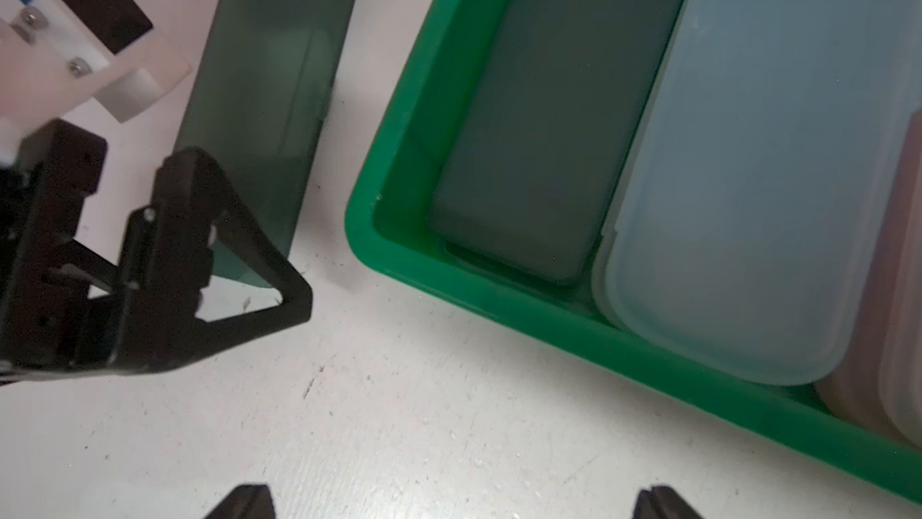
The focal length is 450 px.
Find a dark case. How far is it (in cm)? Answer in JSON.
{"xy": [558, 85], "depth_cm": 19.1}
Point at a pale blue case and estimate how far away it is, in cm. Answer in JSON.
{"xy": [766, 133], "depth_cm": 16.8}
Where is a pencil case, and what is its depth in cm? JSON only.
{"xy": [270, 62], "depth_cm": 24.3}
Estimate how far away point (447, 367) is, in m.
0.208
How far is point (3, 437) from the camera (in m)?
0.260
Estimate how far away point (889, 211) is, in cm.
15.8
